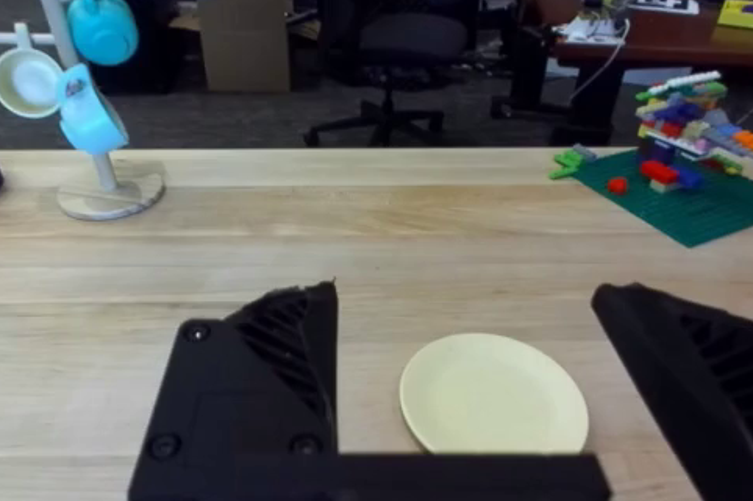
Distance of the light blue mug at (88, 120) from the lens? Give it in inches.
The light blue mug at (88, 120) sits about 18.8 inches away.

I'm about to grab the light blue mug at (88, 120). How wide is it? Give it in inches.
I'd estimate 1.7 inches.

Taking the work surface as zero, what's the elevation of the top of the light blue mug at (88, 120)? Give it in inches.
It reaches 5.3 inches.

